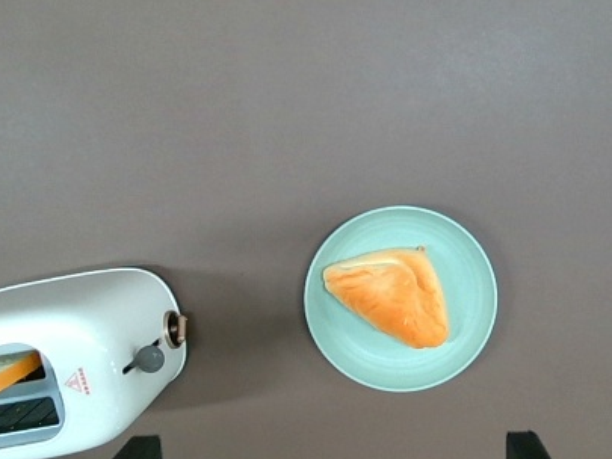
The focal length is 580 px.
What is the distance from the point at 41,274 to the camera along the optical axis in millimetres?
671

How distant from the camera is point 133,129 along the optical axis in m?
0.629

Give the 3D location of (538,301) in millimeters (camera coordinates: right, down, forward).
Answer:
(249, 77, 599)

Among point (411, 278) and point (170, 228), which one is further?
point (170, 228)

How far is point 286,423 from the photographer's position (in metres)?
0.663

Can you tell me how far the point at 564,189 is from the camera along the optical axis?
576mm

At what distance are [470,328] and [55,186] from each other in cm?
46.6

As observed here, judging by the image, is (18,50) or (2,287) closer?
(18,50)

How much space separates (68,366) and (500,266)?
418mm

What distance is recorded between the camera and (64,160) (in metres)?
0.645

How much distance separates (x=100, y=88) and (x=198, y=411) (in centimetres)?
36.6

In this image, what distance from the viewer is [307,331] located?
641 mm

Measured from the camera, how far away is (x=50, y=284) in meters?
0.627

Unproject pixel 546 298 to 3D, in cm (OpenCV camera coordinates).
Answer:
(25.7, 7.4, 59.8)

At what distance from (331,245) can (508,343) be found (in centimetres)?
22.0

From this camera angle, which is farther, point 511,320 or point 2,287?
point 2,287

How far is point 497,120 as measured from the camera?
574 mm
